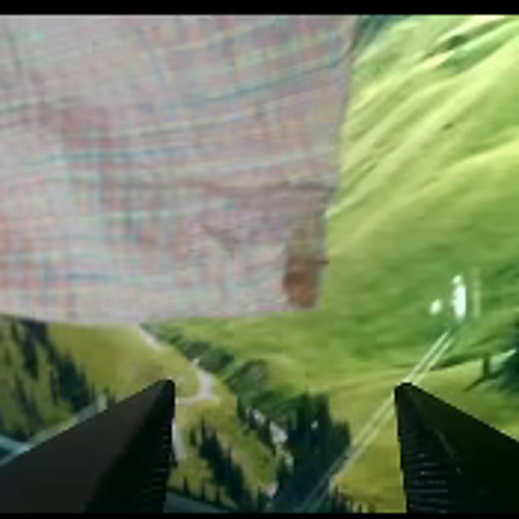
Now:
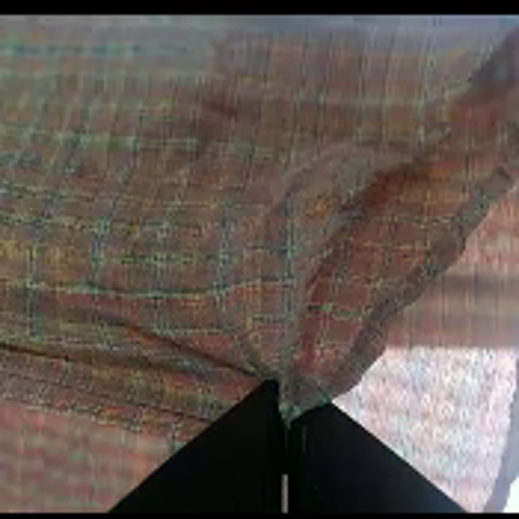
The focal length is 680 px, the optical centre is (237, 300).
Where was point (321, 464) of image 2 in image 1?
on the gripper
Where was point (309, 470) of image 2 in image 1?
on the gripper
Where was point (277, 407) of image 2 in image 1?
on the gripper
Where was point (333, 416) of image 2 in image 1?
on the gripper
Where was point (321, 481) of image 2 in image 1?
on the gripper
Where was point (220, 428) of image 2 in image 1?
on the gripper
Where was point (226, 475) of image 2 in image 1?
on the gripper
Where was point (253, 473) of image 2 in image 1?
on the gripper
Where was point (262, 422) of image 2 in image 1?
on the gripper
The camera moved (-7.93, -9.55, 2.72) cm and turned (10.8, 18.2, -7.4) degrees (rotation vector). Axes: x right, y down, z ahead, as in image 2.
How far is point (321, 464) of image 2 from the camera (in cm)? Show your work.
In image 1: it moves with the camera, so can't triangulate
Depth by eye ≈ 12.0 cm
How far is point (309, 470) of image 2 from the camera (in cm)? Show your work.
In image 1: it moves with the camera, so can't triangulate
Depth by eye ≈ 12.0 cm
